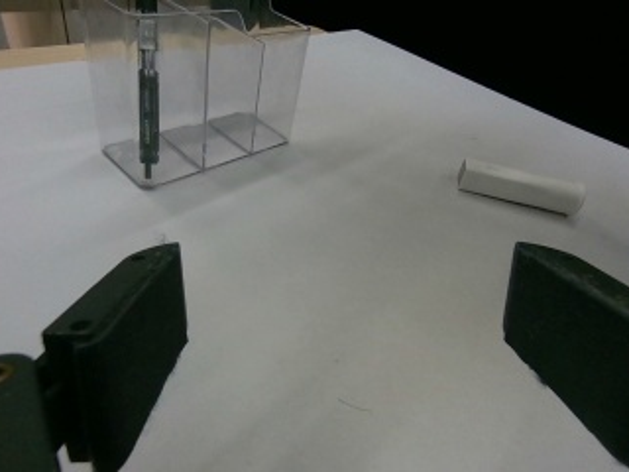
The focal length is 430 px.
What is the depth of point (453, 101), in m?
0.480
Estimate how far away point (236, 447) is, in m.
0.158
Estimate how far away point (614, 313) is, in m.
0.071
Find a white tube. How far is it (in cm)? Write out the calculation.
Location: (496, 181)
Edge pixels: (459, 173), (583, 201)
Span in pixels = sqrt((583 - 459)^2 + (201 - 173)^2) = 127 px
True span: about 9.3 cm
Depth = focal length * true span / span in pixels = 430 * 9.3 / 127 = 31.5 cm
